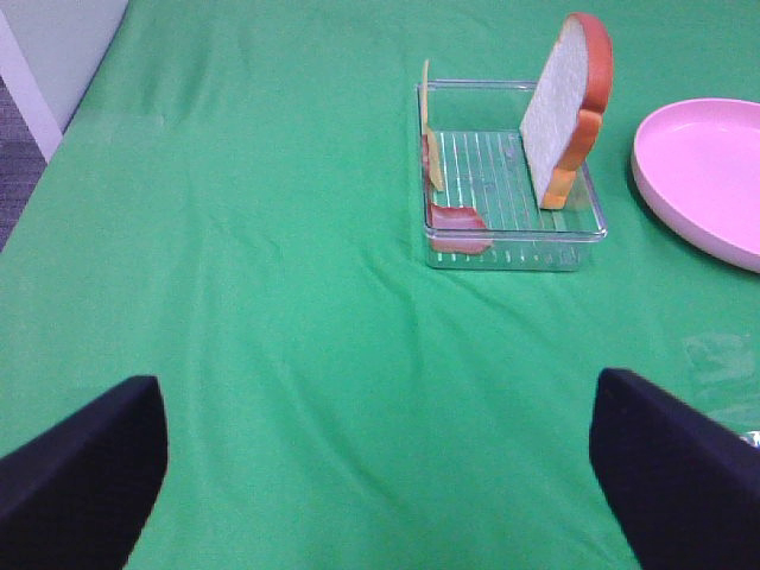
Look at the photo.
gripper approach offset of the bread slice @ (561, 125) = 36.8 centimetres
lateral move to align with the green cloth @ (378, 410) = right: 0.4 centimetres
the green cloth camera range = 38.5 centimetres
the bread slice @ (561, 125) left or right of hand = right
